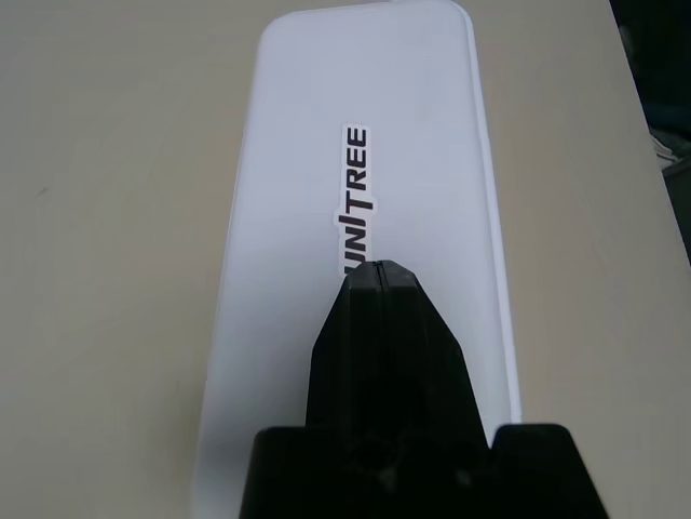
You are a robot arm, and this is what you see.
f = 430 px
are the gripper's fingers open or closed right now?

they look closed, with the tips pressed together.

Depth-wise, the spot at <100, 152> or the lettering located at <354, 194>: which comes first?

Looks like the lettering located at <354, 194>.

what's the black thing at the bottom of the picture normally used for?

it's a gripper, used for grabbing and holding objects.

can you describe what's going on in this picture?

a black gripper reaches in from the bottom, over a long white object with rounded corners and a label reading "unitree". it's lying on a plain beige surface. there's some dark clutter past the edge on the right.

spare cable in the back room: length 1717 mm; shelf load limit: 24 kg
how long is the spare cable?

the spare cable is listed as 1717 mm long.

